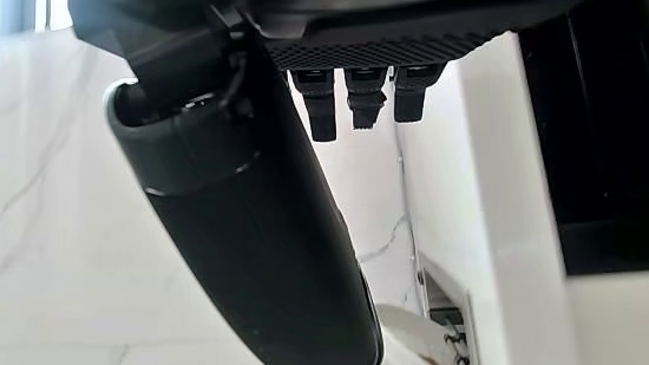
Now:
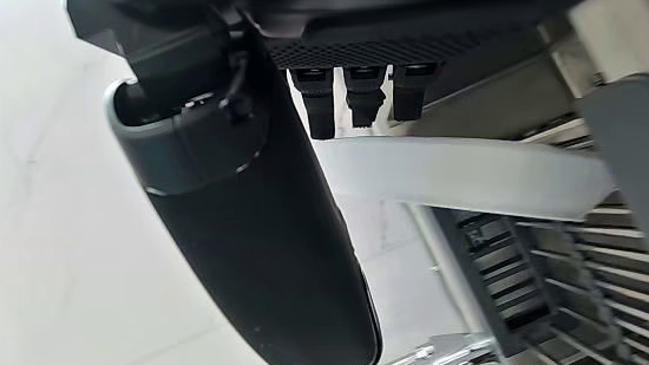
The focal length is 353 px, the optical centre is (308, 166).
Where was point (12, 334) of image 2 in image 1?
[125, 292]
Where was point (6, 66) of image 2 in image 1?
hidden
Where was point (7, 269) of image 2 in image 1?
[135, 246]
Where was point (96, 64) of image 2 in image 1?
hidden
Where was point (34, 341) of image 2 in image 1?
[139, 302]
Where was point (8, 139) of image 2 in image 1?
hidden
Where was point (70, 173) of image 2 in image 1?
hidden
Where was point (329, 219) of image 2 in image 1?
on the gripper
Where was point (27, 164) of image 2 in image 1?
hidden
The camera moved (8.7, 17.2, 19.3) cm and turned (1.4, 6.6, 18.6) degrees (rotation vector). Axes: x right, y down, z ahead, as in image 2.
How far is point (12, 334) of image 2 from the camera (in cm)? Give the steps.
Match in image 1: (125, 292)
Lens distortion: small
Corrected for the turn = (125, 292) rotated by (-1.4, -6.6, -18.6) degrees = (125, 373)
Shift in x = 125 - 12 = 113 px
Pixels from centre = 125 - 308 = -183 px
Depth = (focal length * move right - pixels from centre * move ahead) / shift = (353 * 8.7 - (-183) * 19.3) / 113 = (3071.1 - (-3531.9)) / 113 = 6603 / 113 = 58.4 cm
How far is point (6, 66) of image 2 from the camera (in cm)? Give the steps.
Match in image 1: hidden, so can't triangulate
Depth: about 63.4 cm
